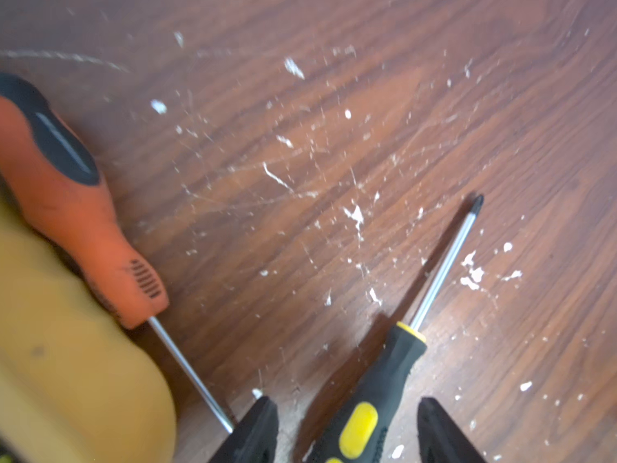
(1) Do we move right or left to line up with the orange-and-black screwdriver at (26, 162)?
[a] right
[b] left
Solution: b
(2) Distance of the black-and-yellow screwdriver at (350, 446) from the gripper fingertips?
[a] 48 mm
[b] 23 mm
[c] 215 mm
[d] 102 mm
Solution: b
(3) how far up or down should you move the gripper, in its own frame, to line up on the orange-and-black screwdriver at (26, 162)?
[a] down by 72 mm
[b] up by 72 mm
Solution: b
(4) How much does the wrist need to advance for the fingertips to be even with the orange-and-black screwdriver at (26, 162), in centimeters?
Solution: 1.9 cm.
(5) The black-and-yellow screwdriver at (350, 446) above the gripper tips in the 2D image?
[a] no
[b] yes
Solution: a
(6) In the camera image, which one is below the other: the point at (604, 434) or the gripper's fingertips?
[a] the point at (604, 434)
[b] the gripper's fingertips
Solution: a
